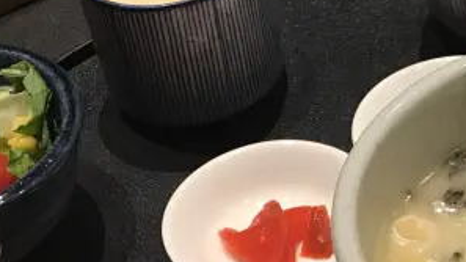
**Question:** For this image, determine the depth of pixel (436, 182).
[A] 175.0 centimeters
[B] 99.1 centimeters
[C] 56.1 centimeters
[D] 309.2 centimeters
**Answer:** C

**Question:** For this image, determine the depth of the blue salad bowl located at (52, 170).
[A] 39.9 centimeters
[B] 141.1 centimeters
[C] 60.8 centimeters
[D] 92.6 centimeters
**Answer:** C

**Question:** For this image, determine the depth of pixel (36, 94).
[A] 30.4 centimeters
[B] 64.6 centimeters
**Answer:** B

